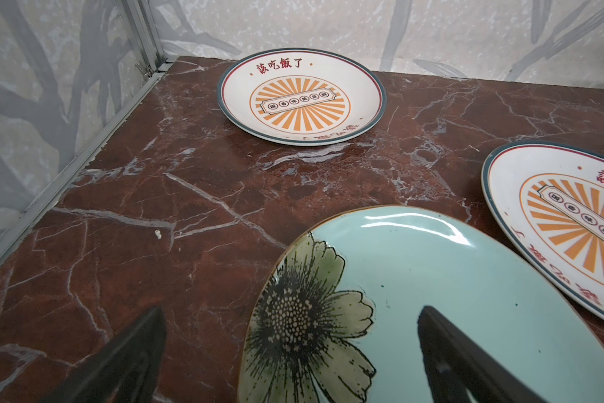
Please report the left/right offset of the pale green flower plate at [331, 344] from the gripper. 2.1 cm to the right
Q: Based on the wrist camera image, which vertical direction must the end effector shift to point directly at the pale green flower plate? Down
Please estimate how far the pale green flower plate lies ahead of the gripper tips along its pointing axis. About 2.6 cm
